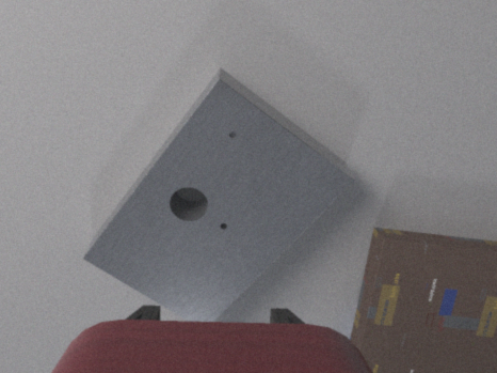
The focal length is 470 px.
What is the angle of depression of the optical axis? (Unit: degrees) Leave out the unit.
63
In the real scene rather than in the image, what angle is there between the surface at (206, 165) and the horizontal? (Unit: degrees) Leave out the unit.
0
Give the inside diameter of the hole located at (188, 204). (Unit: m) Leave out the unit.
0.027
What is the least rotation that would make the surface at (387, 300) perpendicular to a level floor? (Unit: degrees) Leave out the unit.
79
